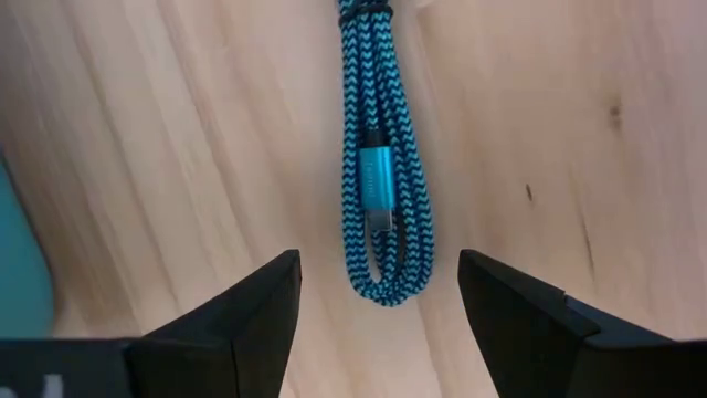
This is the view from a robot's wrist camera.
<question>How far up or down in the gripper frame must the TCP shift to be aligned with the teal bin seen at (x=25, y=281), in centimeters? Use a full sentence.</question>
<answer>The up/down offset of the teal bin seen at (x=25, y=281) from the tool axis, in gripper coordinates, is 2.5 centimeters down.</answer>
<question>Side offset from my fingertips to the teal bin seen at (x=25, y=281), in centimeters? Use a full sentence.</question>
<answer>Measured left/right from the fingertips, the teal bin seen at (x=25, y=281) sits 14.2 centimeters to the left.</answer>
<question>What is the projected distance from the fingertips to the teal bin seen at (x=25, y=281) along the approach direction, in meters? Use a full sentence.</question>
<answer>The remaining forward travel before the fingers are even with the teal bin seen at (x=25, y=281) is 0.027 meters.</answer>
